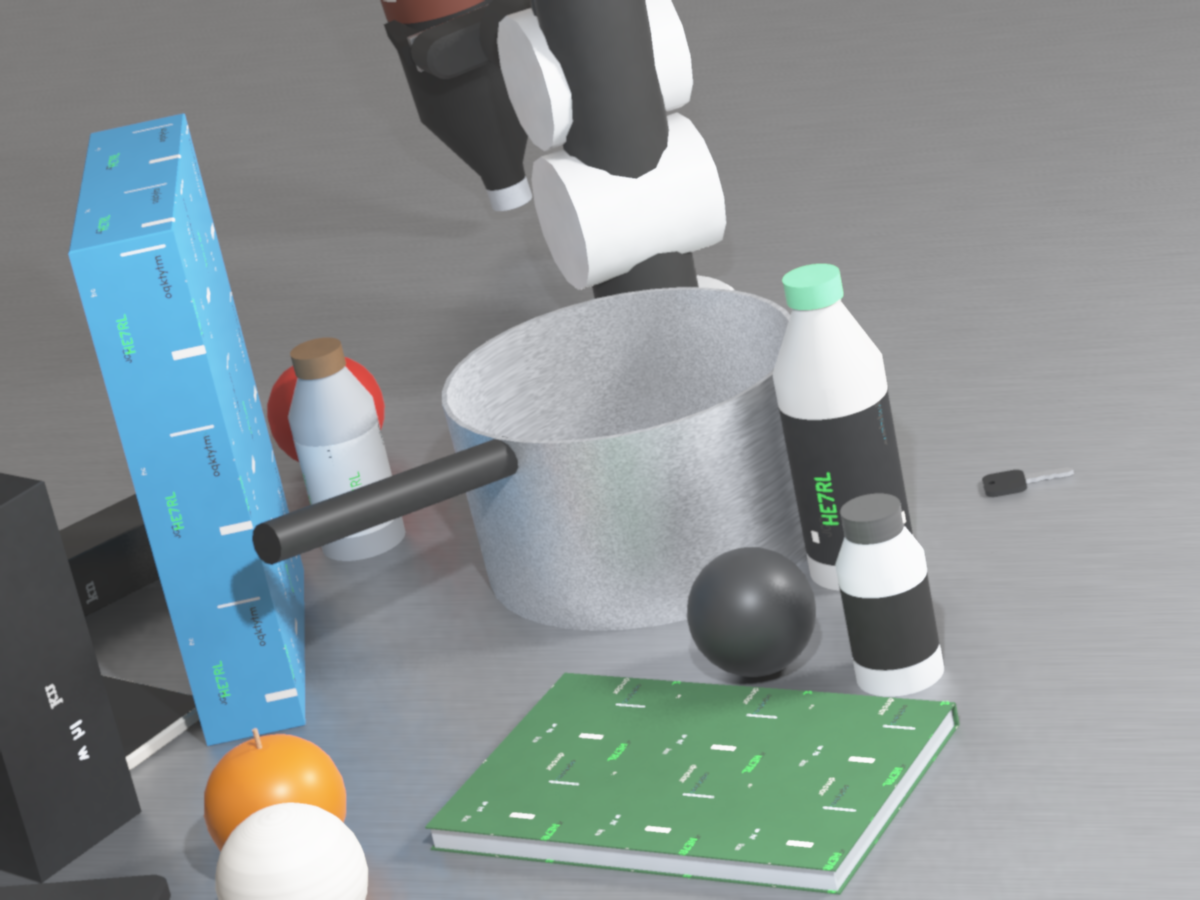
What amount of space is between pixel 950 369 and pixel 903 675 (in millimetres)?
393

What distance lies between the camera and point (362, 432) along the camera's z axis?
1883mm

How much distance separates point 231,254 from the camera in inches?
95.71

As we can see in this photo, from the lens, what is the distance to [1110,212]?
85.36 inches

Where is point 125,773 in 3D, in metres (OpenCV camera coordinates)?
(-0.243, 0.166, 1.673)

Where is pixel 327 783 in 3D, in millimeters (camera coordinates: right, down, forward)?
(-132, 161, 1582)

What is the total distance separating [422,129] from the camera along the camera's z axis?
8.565ft

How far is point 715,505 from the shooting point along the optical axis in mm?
1740

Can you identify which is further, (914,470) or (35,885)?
(914,470)

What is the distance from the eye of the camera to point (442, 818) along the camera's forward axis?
159.3 cm

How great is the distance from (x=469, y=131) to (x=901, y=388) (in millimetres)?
443

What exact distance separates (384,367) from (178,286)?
21.42 inches

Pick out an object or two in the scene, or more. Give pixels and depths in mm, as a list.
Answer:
- key (1017, 480): 1827 mm
- bottle (338, 440): 1878 mm

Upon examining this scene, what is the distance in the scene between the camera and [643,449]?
1716 millimetres

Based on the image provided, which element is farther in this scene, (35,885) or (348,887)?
(35,885)

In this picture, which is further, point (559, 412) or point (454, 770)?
point (559, 412)

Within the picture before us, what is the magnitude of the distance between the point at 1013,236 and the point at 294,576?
1.925 ft

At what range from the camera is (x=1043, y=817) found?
59.60 inches
